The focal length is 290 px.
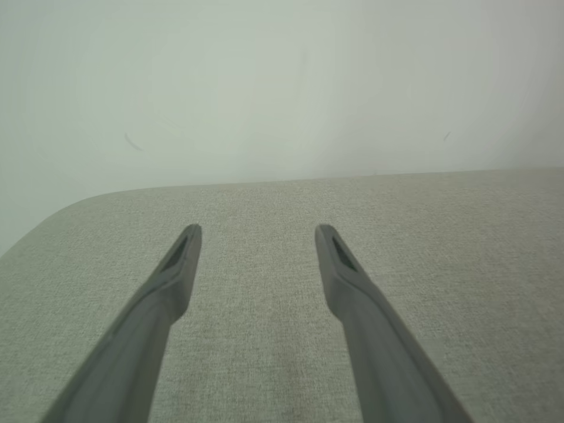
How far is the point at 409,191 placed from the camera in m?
0.34

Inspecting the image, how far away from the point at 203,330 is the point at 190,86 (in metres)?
0.39

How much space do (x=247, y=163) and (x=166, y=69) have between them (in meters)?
0.20

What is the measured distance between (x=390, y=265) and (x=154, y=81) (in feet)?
1.40

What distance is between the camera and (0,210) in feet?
1.74

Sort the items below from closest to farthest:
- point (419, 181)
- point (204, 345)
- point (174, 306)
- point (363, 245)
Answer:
point (174, 306), point (204, 345), point (363, 245), point (419, 181)

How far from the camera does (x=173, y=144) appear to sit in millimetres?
489

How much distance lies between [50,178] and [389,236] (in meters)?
0.59

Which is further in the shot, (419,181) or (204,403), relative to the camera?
(419,181)

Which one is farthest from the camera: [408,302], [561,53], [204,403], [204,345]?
[561,53]

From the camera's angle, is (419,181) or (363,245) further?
(419,181)

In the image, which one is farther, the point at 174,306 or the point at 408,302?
the point at 408,302

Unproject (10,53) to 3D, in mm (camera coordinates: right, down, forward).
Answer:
(-418, -245, 382)

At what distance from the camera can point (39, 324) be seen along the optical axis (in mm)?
192

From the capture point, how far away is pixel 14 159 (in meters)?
0.47

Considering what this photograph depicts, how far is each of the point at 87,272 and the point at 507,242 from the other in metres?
0.36

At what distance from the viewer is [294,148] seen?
0.51m

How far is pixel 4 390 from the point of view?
0.15 m

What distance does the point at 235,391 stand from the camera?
0.15 metres

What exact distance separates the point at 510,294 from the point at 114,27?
1.790 ft

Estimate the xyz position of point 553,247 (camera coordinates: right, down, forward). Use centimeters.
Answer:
(22.0, 2.9, 24.5)

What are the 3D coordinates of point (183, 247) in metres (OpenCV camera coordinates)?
(-0.031, 0.012, 0.089)

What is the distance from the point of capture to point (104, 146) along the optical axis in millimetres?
479
